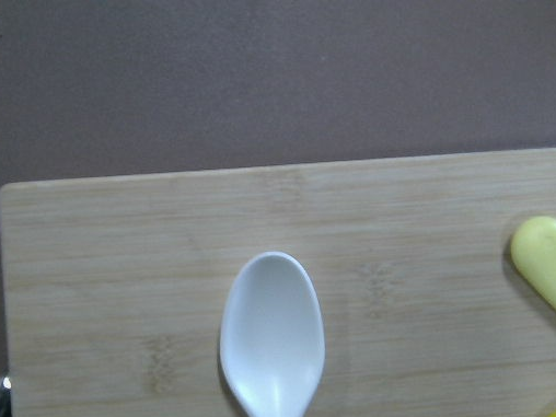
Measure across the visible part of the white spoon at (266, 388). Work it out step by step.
Real size: about 2.7 cm
Edge pixels: (231, 388), (315, 388)
Size in pixels = 315 - 231 = 84 px
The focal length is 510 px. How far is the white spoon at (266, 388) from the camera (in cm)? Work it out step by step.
Distance = focal length * real size / size in pixels = 510 * 2.7 / 84 = 16.4 cm
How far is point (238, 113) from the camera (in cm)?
18.2
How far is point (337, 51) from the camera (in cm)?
18.4
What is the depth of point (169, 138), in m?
0.180
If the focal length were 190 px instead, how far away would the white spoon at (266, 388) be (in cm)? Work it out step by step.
Distance = focal length * real size / size in pixels = 190 * 2.7 / 84 = 6.1 cm
